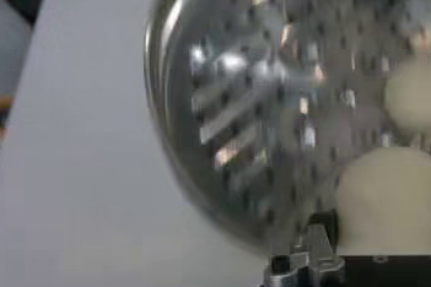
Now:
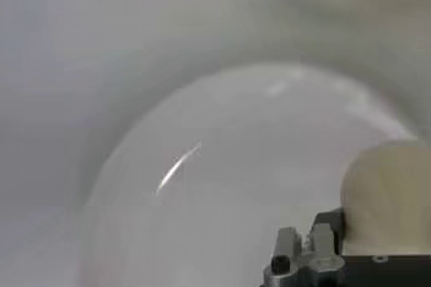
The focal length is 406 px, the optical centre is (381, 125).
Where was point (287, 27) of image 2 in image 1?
[242, 262]
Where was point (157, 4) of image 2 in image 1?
[127, 250]
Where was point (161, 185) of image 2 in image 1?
out of view
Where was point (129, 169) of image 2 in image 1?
out of view
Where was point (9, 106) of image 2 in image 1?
out of view
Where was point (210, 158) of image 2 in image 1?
out of view
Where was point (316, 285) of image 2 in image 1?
on the gripper
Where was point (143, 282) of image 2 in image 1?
out of view
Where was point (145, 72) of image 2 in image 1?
out of view
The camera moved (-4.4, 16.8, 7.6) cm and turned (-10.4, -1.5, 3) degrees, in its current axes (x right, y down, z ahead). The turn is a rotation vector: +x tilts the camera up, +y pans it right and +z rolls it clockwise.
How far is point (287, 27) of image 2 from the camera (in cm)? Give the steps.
In image 1: (242, 262)
Lens distortion: small
Corrected for the turn = (242, 262) rotated by (10.4, 1.5, -3) degrees = (265, 189)
Disparity in y = 189 - 27 = 162 px
Pixels from centre = 189 - 125 = 64 px
Depth = (focal length * move down - pixels from centre * move ahead) / disparity = (406 * 16.8 - 64 * 7.6) / 162 = (6820.8 - 486.4) / 162 = 6334.4 / 162 = 39.1 cm
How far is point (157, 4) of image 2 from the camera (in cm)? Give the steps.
In image 1: (127, 250)
Lens distortion: small
Corrected for the turn = (127, 250) rotated by (10.4, 1.5, -3) degrees = (156, 183)
Disparity in y = 183 - 4 = 179 px
Pixels from centre = 183 - 125 = 58 px
Depth = (focal length * move down - pixels from centre * move ahead) / disparity = (406 * 16.8 - 58 * 7.6) / 179 = (6820.8 - 440.8) / 179 = 6380 / 179 = 35.6 cm
